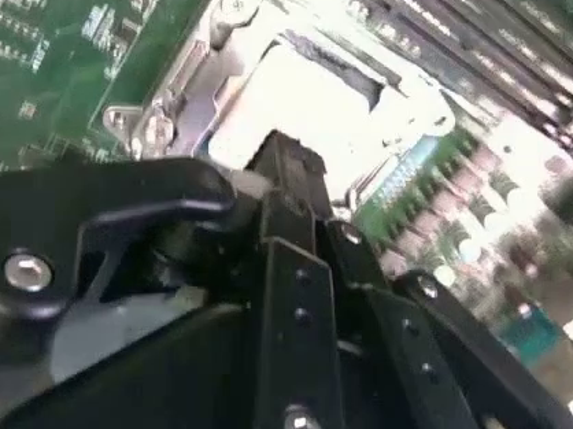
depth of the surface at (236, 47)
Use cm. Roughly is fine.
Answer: That's 16 cm.
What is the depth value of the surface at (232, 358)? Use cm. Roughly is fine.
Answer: Around 8 cm.
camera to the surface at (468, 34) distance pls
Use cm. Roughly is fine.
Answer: That's 18 cm.
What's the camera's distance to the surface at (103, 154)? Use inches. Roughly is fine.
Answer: The camera is 7 in from the surface at (103, 154).
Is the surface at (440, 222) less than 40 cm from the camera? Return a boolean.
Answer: True
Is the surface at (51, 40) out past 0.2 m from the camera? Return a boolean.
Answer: False
